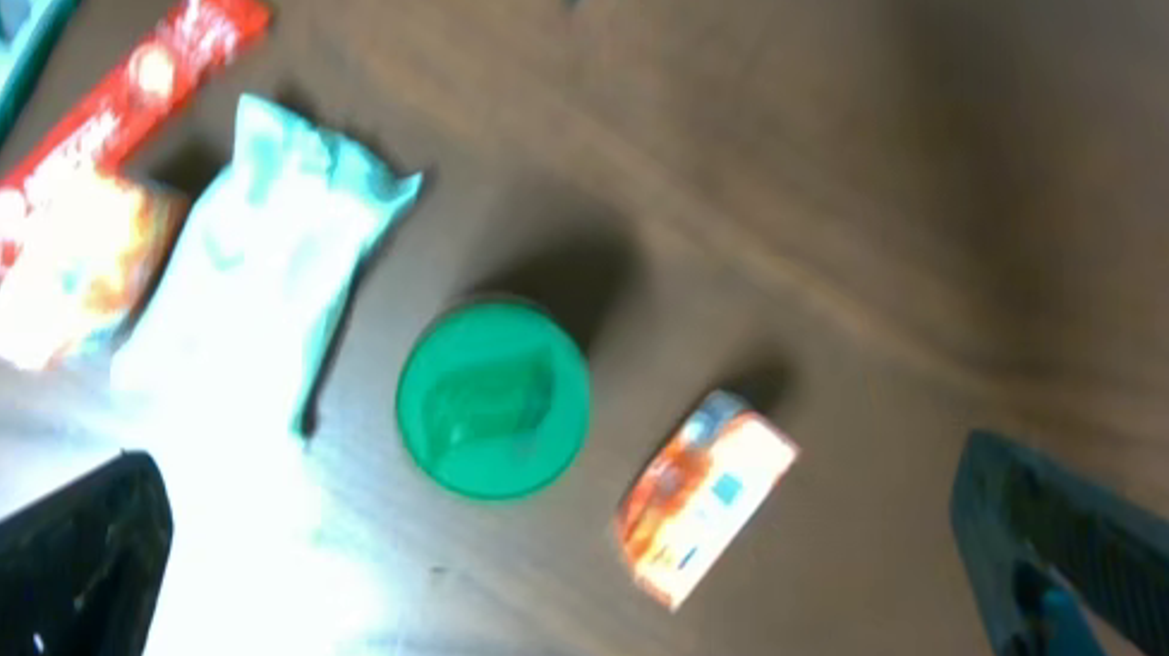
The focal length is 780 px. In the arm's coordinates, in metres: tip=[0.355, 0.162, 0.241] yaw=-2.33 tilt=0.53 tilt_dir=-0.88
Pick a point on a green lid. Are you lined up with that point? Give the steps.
Green lid: pixel (494, 374)
Going straight down, the gripper lands at: (509, 379)
Offset right in the image ≈ -0.005 m
Offset up in the image ≈ 0.001 m
Image right, in the arm's axes = (cos(yaw), sin(yaw)) = (cos(-2.33), sin(-2.33)) = (-0.688, -0.725)
Image up, in the arm's axes = (-sin(yaw), cos(yaw)) = (0.725, -0.688)
Move = offset right * image right + offset up * image up = -0.005 * (-0.688, -0.725) + 0.001 * (0.725, -0.688) = (0.004, 0.003) m
Target = tip + move = (0.355, 0.162) + (0.004, 0.003) = (0.359, 0.165) m
Distance to move = sqrt(0.004^2 + 0.003^2) = 0.005 m
Lined up (within 0.02 m)? 0.005 < 0.02, so yes
